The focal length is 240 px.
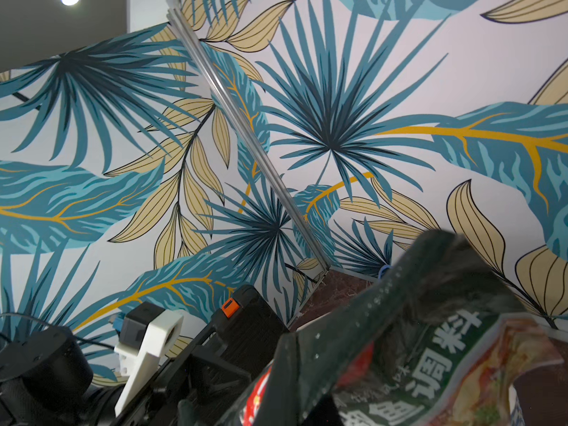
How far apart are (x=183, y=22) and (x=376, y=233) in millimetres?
777

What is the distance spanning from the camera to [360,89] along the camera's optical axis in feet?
1.514

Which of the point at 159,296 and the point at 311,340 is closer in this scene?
the point at 311,340

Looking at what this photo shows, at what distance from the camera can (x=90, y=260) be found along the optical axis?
600 millimetres

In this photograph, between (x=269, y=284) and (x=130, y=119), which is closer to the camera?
(x=130, y=119)

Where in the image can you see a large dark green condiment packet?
[423, 350]

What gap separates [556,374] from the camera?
0.411 m

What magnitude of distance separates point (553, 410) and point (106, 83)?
109.5cm

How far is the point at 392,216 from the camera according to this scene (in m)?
0.604

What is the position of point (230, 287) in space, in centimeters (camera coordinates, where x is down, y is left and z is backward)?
(22.6, 17.1, -80.0)

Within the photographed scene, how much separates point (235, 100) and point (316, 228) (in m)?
0.492

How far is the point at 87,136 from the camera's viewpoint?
1.922 feet

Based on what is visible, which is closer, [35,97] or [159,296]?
[35,97]

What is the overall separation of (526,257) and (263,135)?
2.296 ft

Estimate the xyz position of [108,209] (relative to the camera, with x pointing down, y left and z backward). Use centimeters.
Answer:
(-0.7, 42.7, -61.3)

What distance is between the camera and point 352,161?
1.917 feet

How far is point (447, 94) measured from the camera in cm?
36.6

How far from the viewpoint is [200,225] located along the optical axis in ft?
2.422
